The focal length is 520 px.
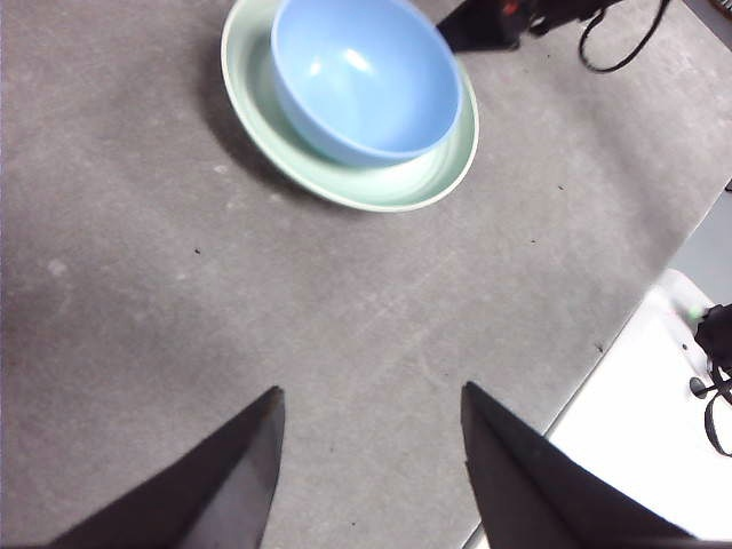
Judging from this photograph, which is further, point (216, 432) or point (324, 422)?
point (324, 422)

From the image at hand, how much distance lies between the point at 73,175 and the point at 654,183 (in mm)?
554

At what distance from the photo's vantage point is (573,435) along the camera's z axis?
39.5cm

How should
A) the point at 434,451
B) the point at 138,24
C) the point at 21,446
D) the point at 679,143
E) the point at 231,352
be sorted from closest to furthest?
the point at 21,446, the point at 231,352, the point at 434,451, the point at 138,24, the point at 679,143

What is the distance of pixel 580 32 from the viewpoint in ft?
2.115

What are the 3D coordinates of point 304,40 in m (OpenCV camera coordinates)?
(-0.054, -0.183, 0.407)

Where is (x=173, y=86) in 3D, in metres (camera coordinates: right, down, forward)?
(-0.151, -0.142, 0.391)

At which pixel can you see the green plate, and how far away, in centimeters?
(372, 189), 42.1 centimeters

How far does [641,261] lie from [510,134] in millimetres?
178

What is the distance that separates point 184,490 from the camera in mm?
79

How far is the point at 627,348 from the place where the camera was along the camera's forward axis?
1.488ft

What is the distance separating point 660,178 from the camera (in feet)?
1.900

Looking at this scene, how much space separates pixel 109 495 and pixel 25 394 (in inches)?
2.74

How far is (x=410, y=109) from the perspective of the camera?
437 millimetres

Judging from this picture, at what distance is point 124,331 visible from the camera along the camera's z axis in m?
0.305

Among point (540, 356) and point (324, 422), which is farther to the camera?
point (540, 356)

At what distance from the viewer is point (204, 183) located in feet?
1.199

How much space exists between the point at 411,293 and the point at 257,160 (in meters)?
0.153
